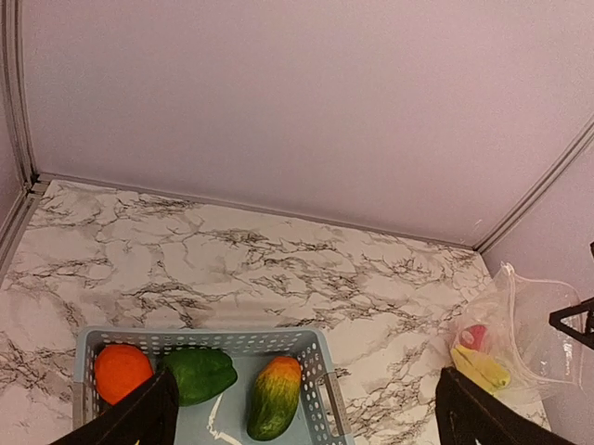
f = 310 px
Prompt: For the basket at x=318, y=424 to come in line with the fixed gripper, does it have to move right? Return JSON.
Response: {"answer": false}

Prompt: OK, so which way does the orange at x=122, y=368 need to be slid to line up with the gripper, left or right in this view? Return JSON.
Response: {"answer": "right"}

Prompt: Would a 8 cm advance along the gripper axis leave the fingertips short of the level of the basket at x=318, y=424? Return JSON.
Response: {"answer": true}

